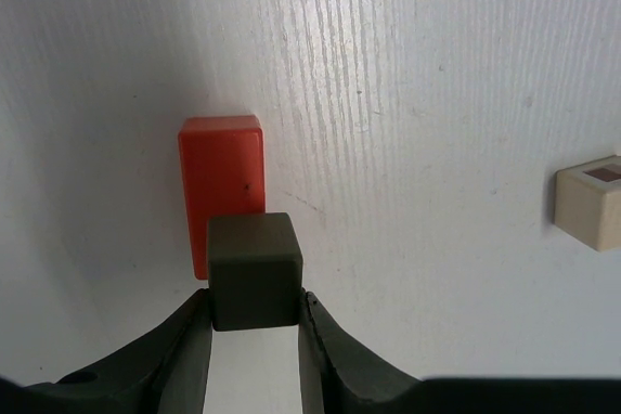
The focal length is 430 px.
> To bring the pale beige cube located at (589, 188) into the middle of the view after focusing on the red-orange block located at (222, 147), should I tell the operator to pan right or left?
Right.
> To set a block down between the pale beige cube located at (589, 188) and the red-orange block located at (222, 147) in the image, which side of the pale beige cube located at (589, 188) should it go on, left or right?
Left.
